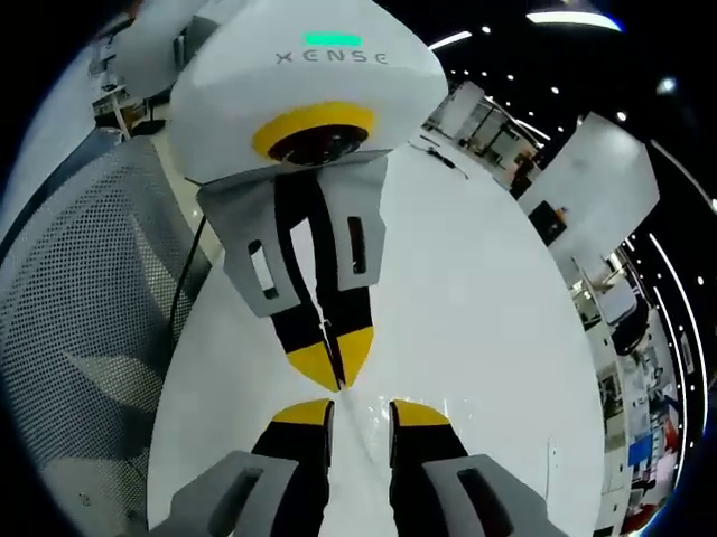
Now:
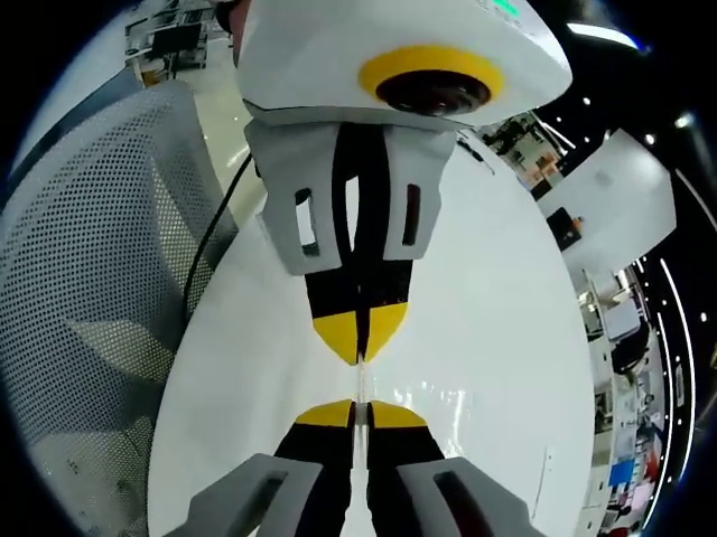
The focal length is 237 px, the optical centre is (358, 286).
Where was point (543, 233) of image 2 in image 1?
[526, 230]
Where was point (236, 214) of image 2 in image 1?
[208, 251]
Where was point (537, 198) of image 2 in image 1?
[517, 196]
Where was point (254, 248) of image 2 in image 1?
[229, 281]
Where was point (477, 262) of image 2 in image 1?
[454, 268]
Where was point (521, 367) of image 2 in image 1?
[513, 366]
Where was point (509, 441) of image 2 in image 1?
[508, 441]
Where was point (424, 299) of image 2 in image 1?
[398, 312]
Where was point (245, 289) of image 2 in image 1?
[223, 319]
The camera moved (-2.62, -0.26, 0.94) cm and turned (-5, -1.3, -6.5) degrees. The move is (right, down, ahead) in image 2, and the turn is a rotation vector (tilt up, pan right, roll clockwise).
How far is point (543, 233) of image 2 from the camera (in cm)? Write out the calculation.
Match in image 1: (526, 230)
Lens distortion: too large to triangulate
Depth ≈ 87.4 cm
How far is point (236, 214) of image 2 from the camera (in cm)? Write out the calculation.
Match in image 1: (208, 251)
Lens distortion: too large to triangulate
Depth ≈ 22.1 cm
